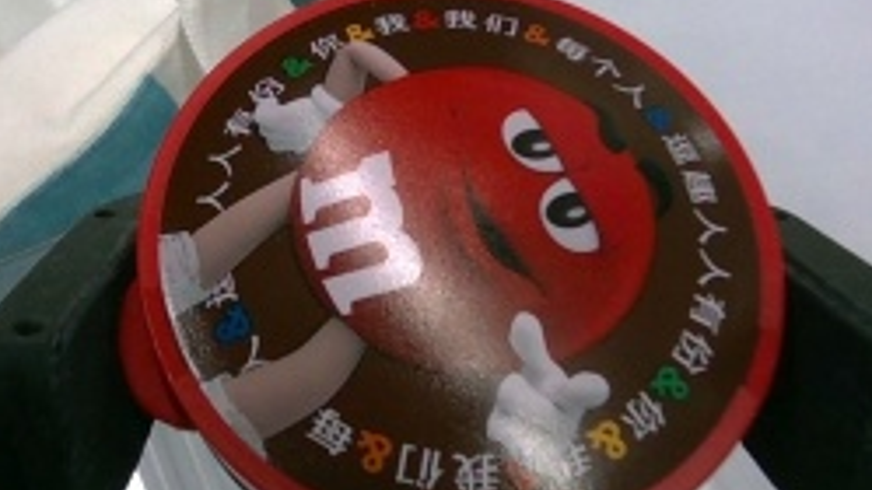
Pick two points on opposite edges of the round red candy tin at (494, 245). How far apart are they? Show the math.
Physical size ≈ 6.4 cm
Opposite edges: (232, 471), (686, 81)
Size in the image = √((686 − 232)² + (471 − 81)²) = 599 px
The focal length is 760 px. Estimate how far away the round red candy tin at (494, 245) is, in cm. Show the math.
Distance = focal length × physical size / size in the image = 760 × 6.4 / 599 = 8.1 cm
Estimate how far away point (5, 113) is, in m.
0.205
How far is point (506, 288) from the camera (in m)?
0.077
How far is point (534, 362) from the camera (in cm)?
7.4
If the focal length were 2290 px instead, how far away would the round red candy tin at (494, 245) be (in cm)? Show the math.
Distance = focal length × physical size / size in the image = 2290 × 6.4 / 599 = 24.5 cm
